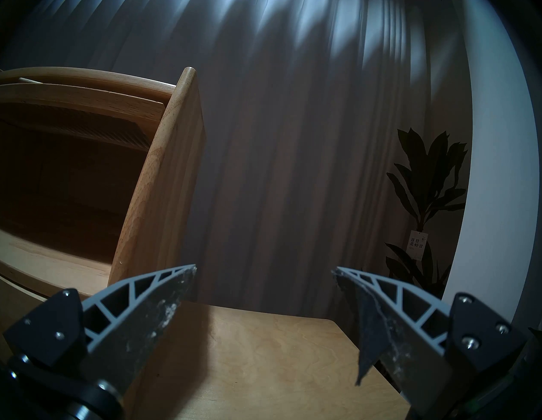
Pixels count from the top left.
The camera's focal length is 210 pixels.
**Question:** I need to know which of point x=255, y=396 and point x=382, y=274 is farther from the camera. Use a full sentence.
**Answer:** Looking at point x=255, y=396 and point x=382, y=274, the one further back is point x=382, y=274.

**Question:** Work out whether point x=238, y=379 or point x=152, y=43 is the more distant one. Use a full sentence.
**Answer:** Between point x=238, y=379 and point x=152, y=43, the greater distance from the camera belongs to point x=152, y=43.

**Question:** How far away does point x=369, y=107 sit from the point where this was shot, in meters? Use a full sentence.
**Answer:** The distance from the camera to point x=369, y=107 is 1.142 meters.

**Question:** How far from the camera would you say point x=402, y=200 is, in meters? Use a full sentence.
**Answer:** The depth at point x=402, y=200 is 1.013 meters.

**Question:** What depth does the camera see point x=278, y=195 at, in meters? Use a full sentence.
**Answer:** Judging by eye, point x=278, y=195 is 1.062 meters from the camera.

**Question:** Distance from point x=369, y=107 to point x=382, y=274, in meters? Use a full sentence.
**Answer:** distance from point x=382, y=274 to point x=369, y=107 is roughly 0.988 meters

